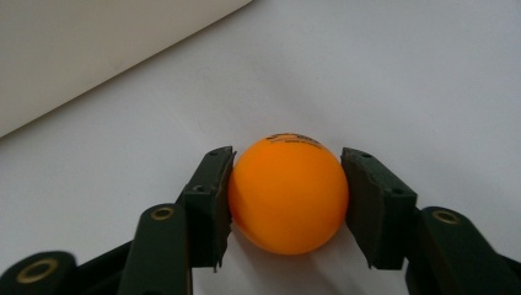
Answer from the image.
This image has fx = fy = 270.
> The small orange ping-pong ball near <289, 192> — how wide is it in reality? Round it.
~3 cm
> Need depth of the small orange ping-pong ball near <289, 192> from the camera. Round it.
~7 cm
